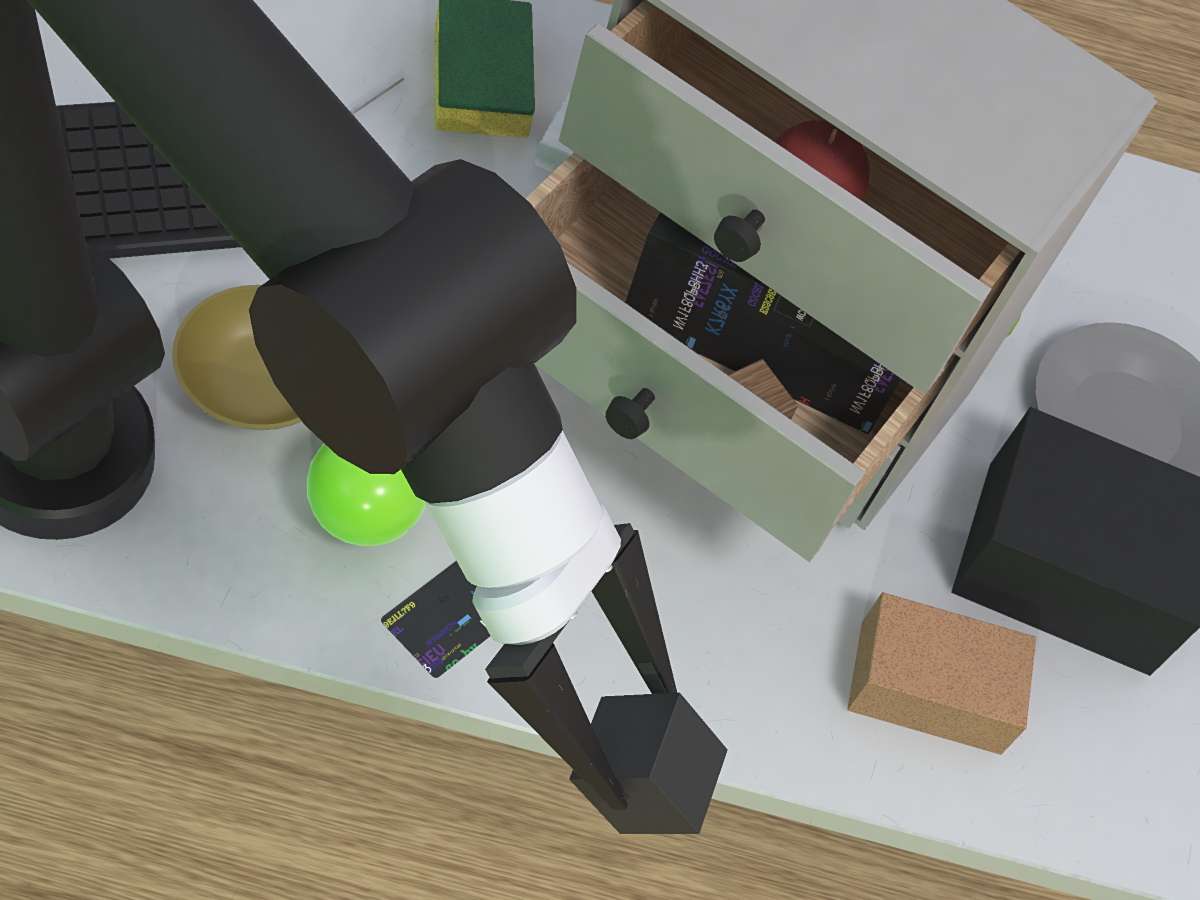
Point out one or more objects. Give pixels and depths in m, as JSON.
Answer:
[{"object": "block", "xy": [656, 763], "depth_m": 0.858}, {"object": "box", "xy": [1087, 543], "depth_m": 1.259}]

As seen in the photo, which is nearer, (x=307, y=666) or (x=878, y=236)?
(x=878, y=236)

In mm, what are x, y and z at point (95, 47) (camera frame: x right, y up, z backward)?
(-203, 162, -779)

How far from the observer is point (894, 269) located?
1.068 metres

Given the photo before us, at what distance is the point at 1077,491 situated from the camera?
1.279m

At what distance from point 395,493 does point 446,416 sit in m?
0.439

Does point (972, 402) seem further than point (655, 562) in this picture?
Yes

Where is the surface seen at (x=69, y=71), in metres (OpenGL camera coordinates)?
(-0.386, 0.275, -1.405)

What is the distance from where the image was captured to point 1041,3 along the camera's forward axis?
9.752ft

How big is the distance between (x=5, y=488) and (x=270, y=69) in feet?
1.664

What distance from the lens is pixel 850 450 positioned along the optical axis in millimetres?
1221

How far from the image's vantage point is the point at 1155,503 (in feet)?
4.218

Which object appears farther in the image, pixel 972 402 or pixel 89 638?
pixel 89 638

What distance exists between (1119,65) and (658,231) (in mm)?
1974

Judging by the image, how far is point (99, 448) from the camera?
1.196 m

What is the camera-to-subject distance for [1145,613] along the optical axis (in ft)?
4.112

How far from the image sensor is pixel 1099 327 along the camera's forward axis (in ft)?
4.704

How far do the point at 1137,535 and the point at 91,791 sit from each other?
1245 mm
